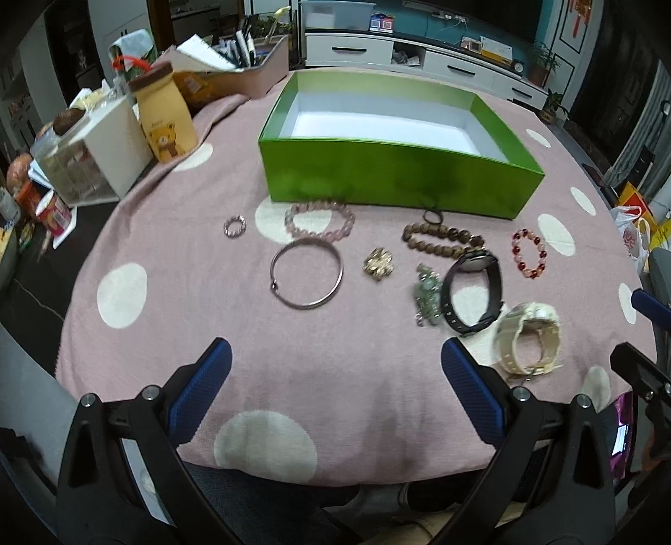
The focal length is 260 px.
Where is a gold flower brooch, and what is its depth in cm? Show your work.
Position in the image: (378, 263)
Edges: (370, 276), (389, 252)
Size in pixels = √((389 − 370)² + (276 − 252)²) = 31 px
Real size ≈ 2.5 cm
Depth = focal length × real size / size in pixels = 260 × 2.5 / 31 = 21.0 cm
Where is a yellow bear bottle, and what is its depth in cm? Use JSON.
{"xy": [166, 118], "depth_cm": 23.5}
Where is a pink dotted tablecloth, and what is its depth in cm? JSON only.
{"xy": [210, 260], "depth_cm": 20.8}
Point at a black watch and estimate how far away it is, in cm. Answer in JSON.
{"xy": [473, 294], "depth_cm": 19.9}
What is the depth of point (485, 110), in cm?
27.3
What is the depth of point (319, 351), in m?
0.174
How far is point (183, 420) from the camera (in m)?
0.061
